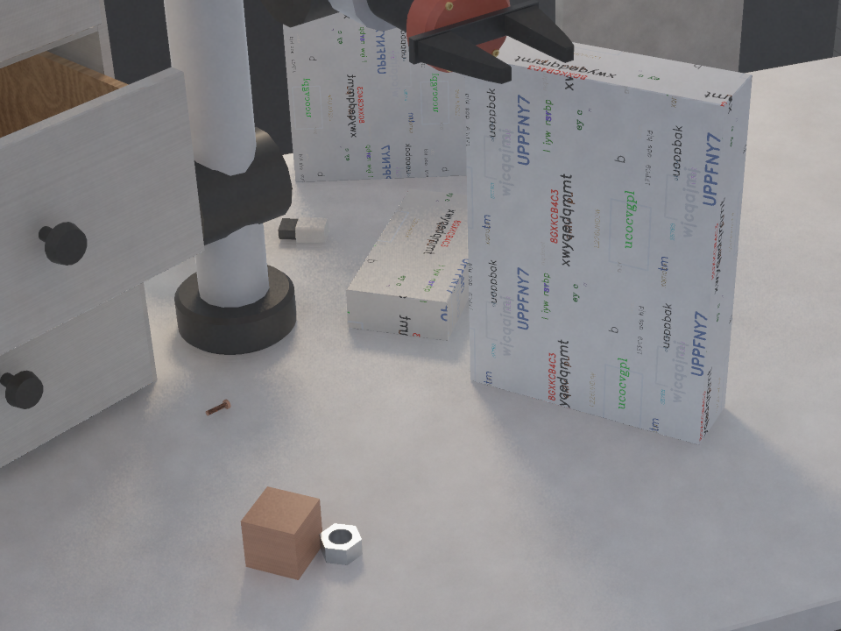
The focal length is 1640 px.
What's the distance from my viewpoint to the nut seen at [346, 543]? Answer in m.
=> 1.11
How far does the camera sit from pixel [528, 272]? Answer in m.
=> 1.21
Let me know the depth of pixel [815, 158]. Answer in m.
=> 1.59
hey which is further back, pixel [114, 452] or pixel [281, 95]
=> pixel [281, 95]
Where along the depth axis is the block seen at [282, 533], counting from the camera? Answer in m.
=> 1.08
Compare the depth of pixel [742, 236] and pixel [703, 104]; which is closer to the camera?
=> pixel [703, 104]
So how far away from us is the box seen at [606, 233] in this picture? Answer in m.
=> 1.16
